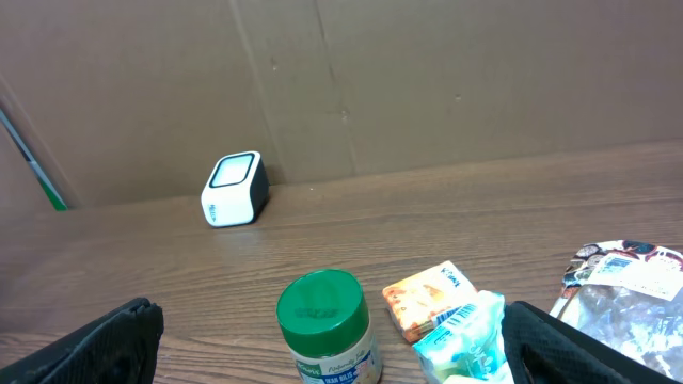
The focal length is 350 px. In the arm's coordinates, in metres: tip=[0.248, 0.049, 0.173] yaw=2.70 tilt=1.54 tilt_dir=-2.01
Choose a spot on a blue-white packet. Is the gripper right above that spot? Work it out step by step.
Blue-white packet: pixel (463, 340)
Going straight down, the gripper lands: below the picture
Offset right in the picture ≈ 0.056 m
Offset up in the picture ≈ 0.097 m
Picture right, in the arm's axes = (cos(yaw), sin(yaw)) = (cos(2.70), sin(2.70)) = (-0.904, 0.427)
Picture up, in the arm's axes = (-sin(yaw), cos(yaw)) = (-0.427, -0.904)
Move = offset right × picture right + offset up × picture up = 0.056 × (-0.904, 0.427) + 0.097 × (-0.427, -0.904) = (-0.092, -0.064) m
Goal = tip + move = (0.248, 0.049) + (-0.092, -0.064) = (0.156, -0.015) m
Distance to move = √((-0.092)² + (-0.064)²) = 0.112 m
Lined up (within 0.02 m)? 0.112 ≥ 0.02, so no
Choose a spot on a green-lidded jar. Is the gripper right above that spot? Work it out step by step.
Green-lidded jar: pixel (323, 326)
Going straight down, the gripper lands: below the picture
Offset right in the picture ≈ -0.033 m
Offset up in the picture ≈ 0.096 m
Picture right, in the arm's axes = (cos(yaw), sin(yaw)) = (cos(2.70), sin(2.70)) = (-0.904, 0.427)
Picture up, in the arm's axes = (-sin(yaw), cos(yaw)) = (-0.427, -0.904)
Move = offset right × picture right + offset up × picture up = -0.033 × (-0.904, 0.427) + 0.096 × (-0.427, -0.904) = (-0.011, -0.101) m
Goal = tip + move = (0.248, 0.049) + (-0.011, -0.101) = (0.237, -0.052) m
Distance to move = √((-0.011)² + (-0.101)²) = 0.102 m
Lined up (within 0.02 m)? 0.102 ≥ 0.02, so no
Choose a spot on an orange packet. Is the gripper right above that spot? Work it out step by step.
Orange packet: pixel (429, 297)
Going straight down, the gripper lands: below the picture
Offset right in the picture ≈ 0.046 m
Offset up in the picture ≈ 0.164 m
Picture right, in the arm's axes = (cos(yaw), sin(yaw)) = (cos(2.70), sin(2.70)) = (-0.904, 0.427)
Picture up, in the arm's axes = (-sin(yaw), cos(yaw)) = (-0.427, -0.904)
Move = offset right × picture right + offset up × picture up = 0.046 × (-0.904, 0.427) + 0.164 × (-0.427, -0.904) = (-0.112, -0.129) m
Goal = tip + move = (0.248, 0.049) + (-0.112, -0.129) = (0.136, -0.080) m
Distance to move = √((-0.112)² + (-0.129)²) = 0.171 m
Lined up (within 0.02 m)? 0.171 ≥ 0.02, so no
